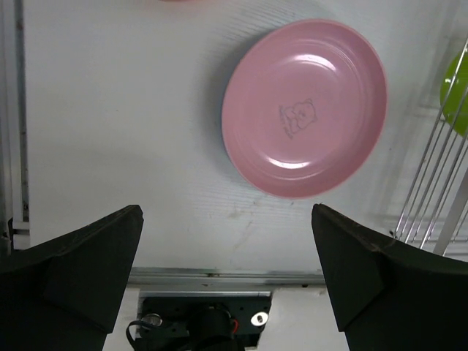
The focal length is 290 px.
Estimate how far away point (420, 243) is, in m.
0.496
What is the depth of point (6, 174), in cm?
32.4
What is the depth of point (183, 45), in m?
0.305
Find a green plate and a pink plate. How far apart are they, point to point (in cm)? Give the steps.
Green plate: pixel (455, 95), depth ≈ 35.4 cm
Pink plate: pixel (304, 105), depth ≈ 34.3 cm
Offset across the image ≈ 19.3 cm
Depth offset = 35.4 - 34.3 = 1.1 cm
Total distance = √(offset across the image² + depth offset²) = √(19.3² + 1.1²) = 19.3 cm
